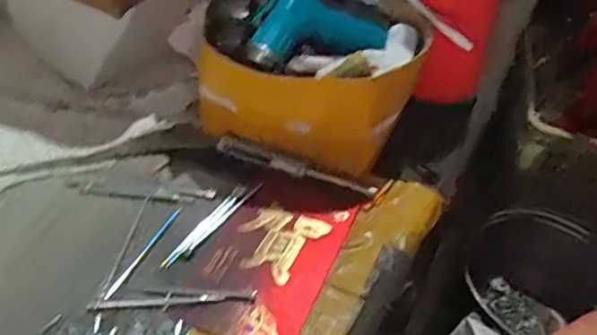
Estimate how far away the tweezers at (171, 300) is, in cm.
40.1
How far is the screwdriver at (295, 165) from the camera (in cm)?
48.9
